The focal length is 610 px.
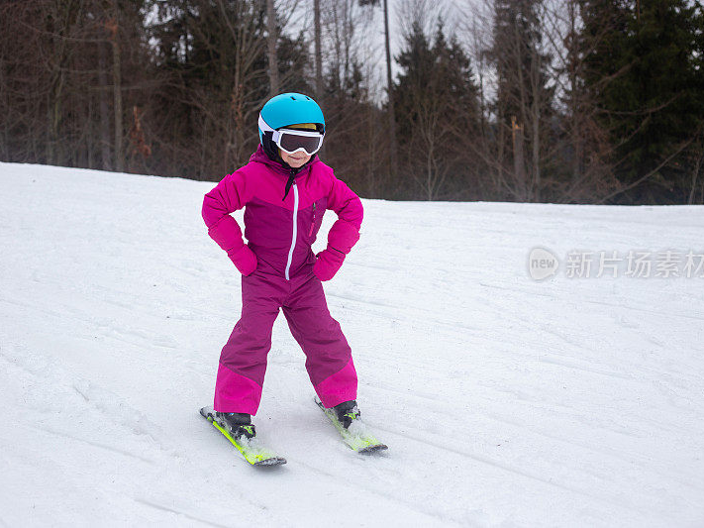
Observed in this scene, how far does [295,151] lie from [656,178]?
887 inches

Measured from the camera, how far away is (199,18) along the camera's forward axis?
83.4 feet

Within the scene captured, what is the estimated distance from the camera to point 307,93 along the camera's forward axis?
23.7 metres

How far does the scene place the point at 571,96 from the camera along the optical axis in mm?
19276

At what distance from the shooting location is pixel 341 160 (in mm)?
26625

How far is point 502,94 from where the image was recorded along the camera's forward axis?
20934mm

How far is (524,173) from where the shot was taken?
20886mm

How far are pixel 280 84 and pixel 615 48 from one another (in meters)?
13.1

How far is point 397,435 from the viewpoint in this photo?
3015 mm

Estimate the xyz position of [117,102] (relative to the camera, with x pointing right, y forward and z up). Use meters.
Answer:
(-7.70, 19.94, 5.29)

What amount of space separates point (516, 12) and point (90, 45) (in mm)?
16140

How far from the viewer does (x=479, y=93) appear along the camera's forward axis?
916 inches

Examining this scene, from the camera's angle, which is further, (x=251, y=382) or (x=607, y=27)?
(x=607, y=27)

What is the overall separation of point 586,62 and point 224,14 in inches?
484

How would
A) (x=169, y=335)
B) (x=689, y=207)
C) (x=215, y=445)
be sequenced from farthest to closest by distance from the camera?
(x=689, y=207), (x=169, y=335), (x=215, y=445)

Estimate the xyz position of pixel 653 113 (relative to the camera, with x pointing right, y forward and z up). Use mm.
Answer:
(10957, 22117, 5479)

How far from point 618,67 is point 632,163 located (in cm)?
365

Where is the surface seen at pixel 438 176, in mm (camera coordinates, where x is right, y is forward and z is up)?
(4233, 29872, 4283)

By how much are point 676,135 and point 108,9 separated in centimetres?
2040

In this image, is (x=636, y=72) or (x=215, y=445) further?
(x=636, y=72)

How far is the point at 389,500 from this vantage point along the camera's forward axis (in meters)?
2.44

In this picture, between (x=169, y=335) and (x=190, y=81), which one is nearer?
(x=169, y=335)

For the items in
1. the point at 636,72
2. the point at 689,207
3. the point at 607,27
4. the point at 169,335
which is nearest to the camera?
the point at 169,335
